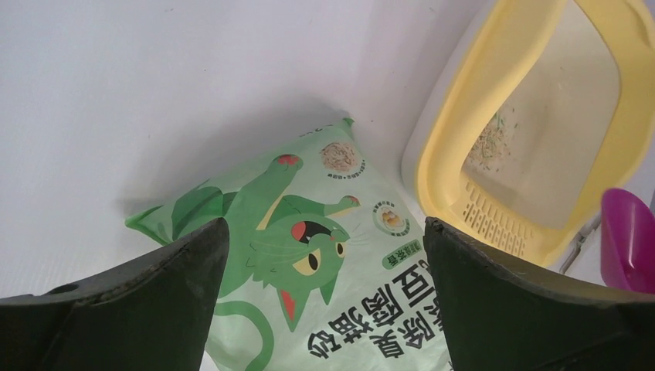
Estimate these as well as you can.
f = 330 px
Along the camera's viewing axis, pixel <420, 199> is 0.368 m out.
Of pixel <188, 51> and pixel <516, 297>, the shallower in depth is pixel <516, 297>.
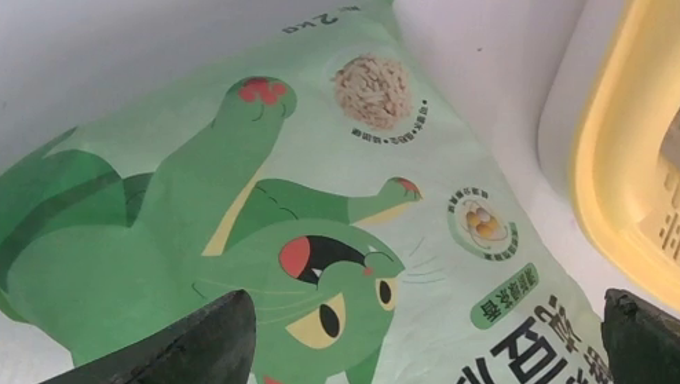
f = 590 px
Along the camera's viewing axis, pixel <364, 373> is 0.230 m out.
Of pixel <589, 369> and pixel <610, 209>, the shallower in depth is pixel <589, 369>.
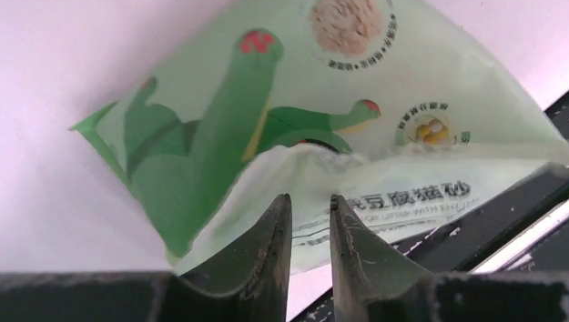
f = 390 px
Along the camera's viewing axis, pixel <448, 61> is 0.188 m out.
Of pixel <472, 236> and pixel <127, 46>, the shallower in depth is pixel <472, 236>.
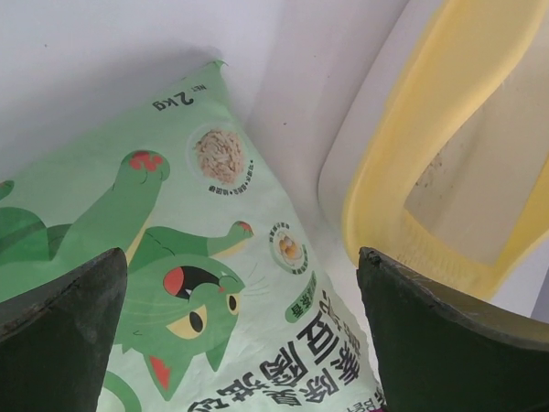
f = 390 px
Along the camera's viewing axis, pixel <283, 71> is 0.362 m out.
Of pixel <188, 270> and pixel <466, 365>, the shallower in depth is pixel <466, 365>.
